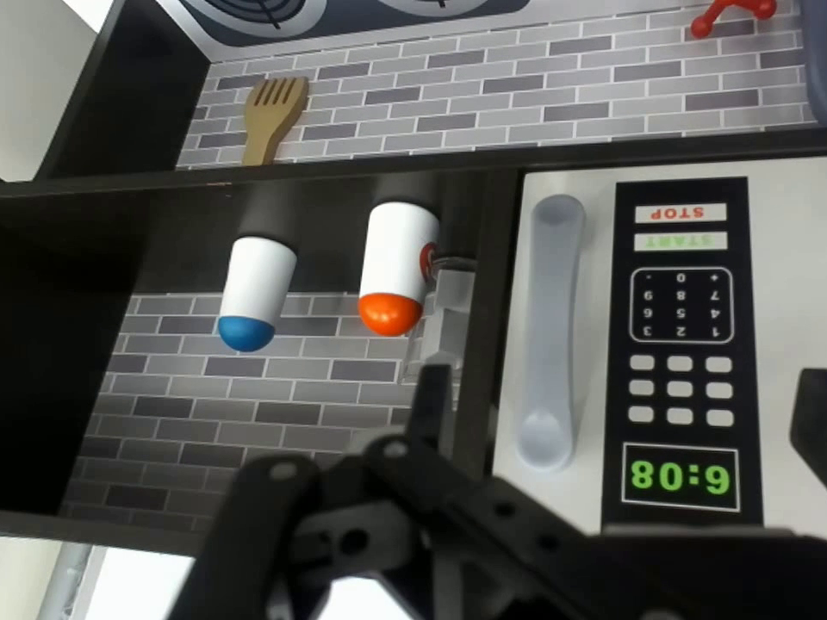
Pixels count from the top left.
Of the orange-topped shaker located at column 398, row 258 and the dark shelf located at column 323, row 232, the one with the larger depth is the dark shelf.
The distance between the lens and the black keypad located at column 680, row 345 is 21.7 cm.
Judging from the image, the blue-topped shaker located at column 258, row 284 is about 6.0 cm long.
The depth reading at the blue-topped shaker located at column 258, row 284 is 32.9 cm.
